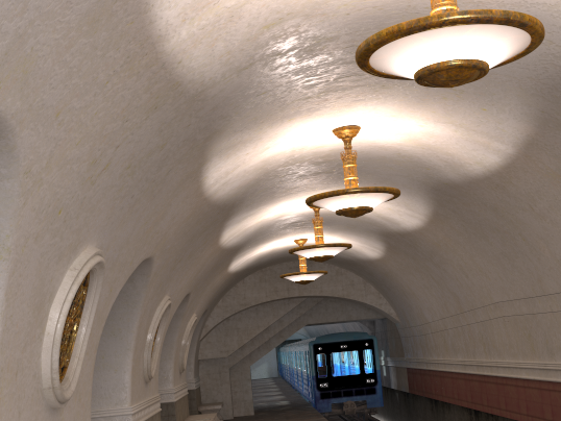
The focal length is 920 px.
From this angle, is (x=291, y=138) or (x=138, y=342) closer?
(x=291, y=138)

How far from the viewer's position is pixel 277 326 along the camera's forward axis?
83.5ft

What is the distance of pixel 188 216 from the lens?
1031cm

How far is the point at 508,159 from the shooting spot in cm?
973

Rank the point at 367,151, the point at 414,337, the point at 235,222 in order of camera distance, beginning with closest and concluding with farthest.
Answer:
the point at 367,151
the point at 235,222
the point at 414,337

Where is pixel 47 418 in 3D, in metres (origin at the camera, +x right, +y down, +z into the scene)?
(-1.68, 1.50, 6.67)

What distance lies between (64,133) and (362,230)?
1273cm

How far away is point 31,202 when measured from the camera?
5085 mm

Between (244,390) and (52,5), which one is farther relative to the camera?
(244,390)

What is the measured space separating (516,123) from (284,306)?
16625mm

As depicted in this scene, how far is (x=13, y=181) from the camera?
4727 millimetres

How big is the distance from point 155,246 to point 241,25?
4.44 meters

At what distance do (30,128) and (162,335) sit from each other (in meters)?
9.21

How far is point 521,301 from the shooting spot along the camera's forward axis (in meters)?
13.1

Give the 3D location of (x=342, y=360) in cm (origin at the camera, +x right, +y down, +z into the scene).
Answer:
(193, 466, 2854)

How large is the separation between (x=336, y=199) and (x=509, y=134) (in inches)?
72.1

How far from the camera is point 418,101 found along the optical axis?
8.82 m

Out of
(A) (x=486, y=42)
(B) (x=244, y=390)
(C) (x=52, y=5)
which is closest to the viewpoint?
(C) (x=52, y=5)

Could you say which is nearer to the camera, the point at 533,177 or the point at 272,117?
the point at 272,117

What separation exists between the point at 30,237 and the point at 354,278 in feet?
62.6

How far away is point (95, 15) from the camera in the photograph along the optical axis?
4264 mm

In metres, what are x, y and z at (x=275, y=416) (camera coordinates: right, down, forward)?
(-0.13, 5.51, 24.51)

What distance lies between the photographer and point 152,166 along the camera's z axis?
7.26 metres
